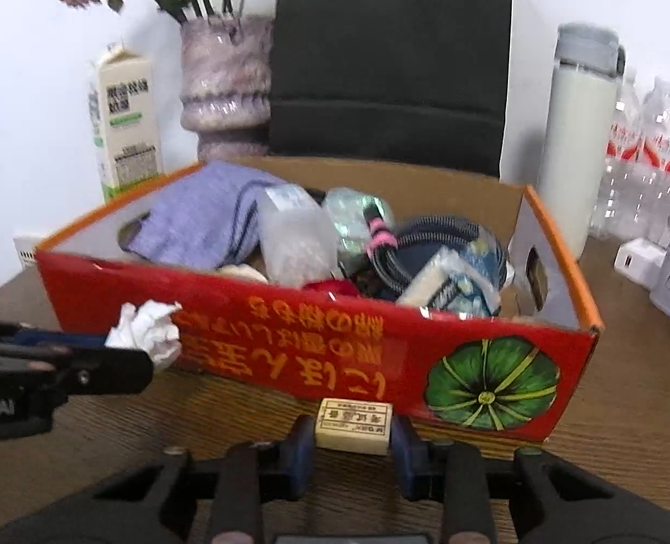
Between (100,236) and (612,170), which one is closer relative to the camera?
(100,236)

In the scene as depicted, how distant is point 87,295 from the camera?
212 mm

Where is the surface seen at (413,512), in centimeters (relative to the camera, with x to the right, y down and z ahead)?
(3.2, 9.7, 14.1)

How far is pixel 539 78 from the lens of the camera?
0.409m

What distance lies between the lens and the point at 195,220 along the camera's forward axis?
313 millimetres

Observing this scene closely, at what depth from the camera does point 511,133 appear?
45.4 centimetres

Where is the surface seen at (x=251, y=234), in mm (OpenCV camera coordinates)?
(-66, -30, 313)

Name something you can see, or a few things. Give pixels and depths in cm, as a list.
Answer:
- small tan eraser [353,425]: 13.6 cm

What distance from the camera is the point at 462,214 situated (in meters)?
0.351

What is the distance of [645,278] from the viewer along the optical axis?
316 mm

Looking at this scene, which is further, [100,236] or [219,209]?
[219,209]

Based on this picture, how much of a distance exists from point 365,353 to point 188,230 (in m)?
0.204

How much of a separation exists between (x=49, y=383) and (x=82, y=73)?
0.812 m

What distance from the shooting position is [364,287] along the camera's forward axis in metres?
0.264

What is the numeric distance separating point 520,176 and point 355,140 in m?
0.223

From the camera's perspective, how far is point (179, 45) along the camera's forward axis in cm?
54.5

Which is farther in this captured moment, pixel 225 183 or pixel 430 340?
pixel 225 183

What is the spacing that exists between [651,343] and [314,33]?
0.432 metres
